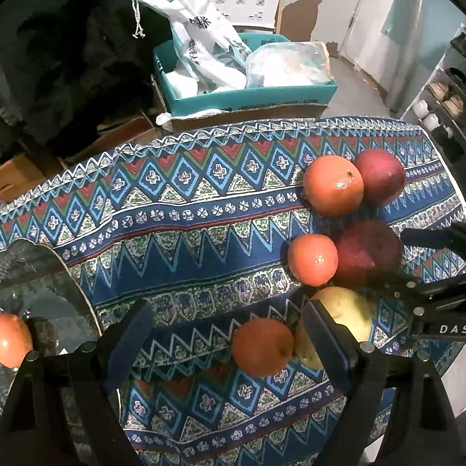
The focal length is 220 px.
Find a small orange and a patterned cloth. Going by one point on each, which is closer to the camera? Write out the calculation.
Small orange: at (313, 254), depth: about 17.1 cm
Patterned cloth: at (187, 222), depth: about 20.0 cm
Comparison: 17.1 < 20.0
Closer: small orange
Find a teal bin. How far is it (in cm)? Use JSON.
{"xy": [241, 99], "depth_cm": 31.8}
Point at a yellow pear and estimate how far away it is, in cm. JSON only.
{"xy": [348, 309], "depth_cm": 13.8}
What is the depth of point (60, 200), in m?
0.200
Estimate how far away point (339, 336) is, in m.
0.078
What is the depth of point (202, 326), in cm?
16.7
